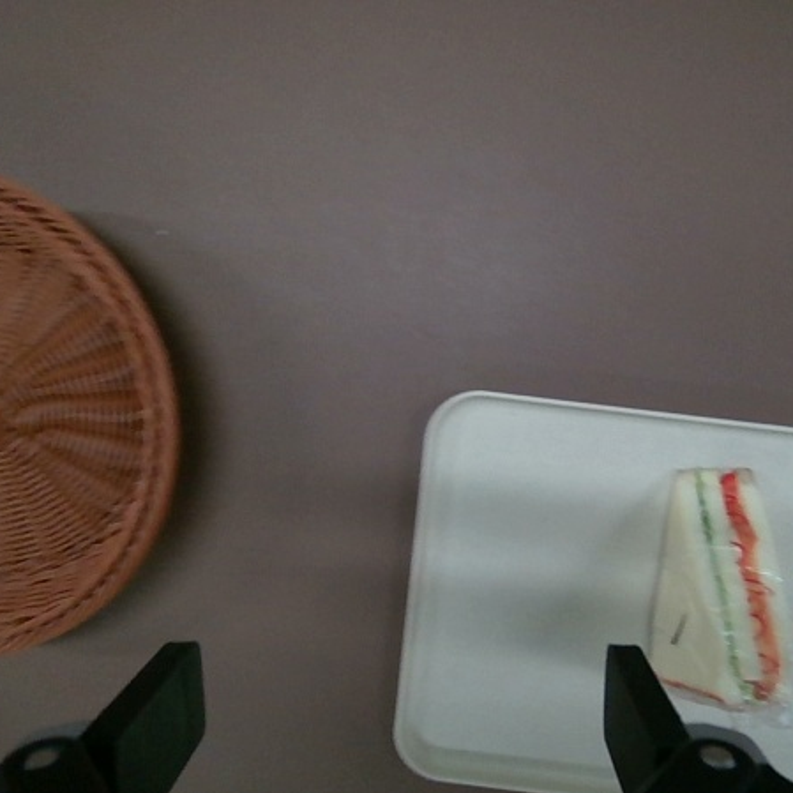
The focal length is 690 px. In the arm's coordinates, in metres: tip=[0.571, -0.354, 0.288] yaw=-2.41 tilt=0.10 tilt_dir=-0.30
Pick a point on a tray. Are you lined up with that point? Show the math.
Tray: at (544, 493)
Going straight down, the gripper lands at: (462, 479)
Error right in the image ~ 0.054 m
Error up in the image ~ -0.009 m
Image right, in the arm's axes = (cos(yaw), sin(yaw)) = (cos(-2.41), sin(-2.41)) = (-0.744, -0.668)
Image up, in the arm's axes = (-sin(yaw), cos(yaw)) = (0.668, -0.744)
Move = error right * image right + error up * image up = 0.054 * (-0.744, -0.668) + (-0.009) * (0.668, -0.744) = (-0.046, -0.029) m
New position = tip + move = (0.571, -0.354) + (-0.046, -0.029) = (0.525, -0.383) m
Distance to move = sqrt((-0.046)**2 + (-0.029)**2) = 0.054 m
Lined up (within 0.02 m)? 0.054 >= 0.02, so no
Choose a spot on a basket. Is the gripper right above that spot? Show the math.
Basket: at (34, 401)
Going straight down, the gripper lands at: (462, 479)
Error right in the image ~ -0.276 m
Error up in the image ~ 0.054 m
Image right, in the arm's axes = (cos(yaw), sin(yaw)) = (cos(-2.41), sin(-2.41)) = (-0.744, -0.668)
Image up, in the arm's axes = (-sin(yaw), cos(yaw)) = (0.668, -0.744)
Move = error right * image right + error up * image up = -0.276 * (-0.744, -0.668) + 0.054 * (0.668, -0.744) = (0.241, 0.144) m
New position = tip + move = (0.571, -0.354) + (0.241, 0.144) = (0.812, -0.210) m
Distance to move = sqrt(0.241**2 + 0.144**2) = 0.281 m
Lined up (within 0.02 m)? 0.281 >= 0.02, so no
